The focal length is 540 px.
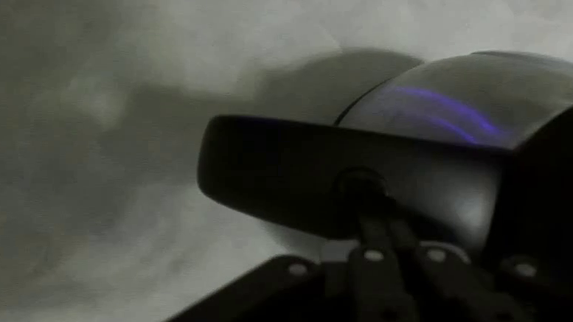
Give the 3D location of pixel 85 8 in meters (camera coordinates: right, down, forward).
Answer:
(-0.146, -0.111, 0.395)

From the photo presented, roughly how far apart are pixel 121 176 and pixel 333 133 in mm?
254

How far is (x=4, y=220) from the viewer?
39.8 cm

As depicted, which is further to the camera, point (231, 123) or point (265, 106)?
point (265, 106)

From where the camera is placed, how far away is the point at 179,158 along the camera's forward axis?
1.306 feet

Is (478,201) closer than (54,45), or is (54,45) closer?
(478,201)

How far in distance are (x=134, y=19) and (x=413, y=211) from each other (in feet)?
0.958

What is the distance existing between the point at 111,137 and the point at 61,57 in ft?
0.226

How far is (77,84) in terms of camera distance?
1.298 feet

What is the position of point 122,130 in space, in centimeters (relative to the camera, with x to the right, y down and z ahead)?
(-12.0, -2.2, 39.7)

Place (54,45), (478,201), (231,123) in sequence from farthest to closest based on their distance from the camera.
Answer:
(54,45), (231,123), (478,201)

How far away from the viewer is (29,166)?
1.302 feet

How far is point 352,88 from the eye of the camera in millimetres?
399

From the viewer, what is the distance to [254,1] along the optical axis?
396 millimetres

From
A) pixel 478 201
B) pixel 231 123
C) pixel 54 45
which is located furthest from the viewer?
pixel 54 45

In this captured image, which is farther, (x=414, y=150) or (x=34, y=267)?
(x=34, y=267)

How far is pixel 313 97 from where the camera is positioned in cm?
39.8

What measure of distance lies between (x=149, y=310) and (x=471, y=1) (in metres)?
0.329

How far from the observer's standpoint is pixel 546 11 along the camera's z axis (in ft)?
1.308

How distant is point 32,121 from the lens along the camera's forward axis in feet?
1.300

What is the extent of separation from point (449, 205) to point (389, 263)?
0.190ft

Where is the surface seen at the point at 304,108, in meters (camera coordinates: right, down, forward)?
(0.013, -0.038, 0.399)

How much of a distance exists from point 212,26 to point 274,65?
2.10 inches
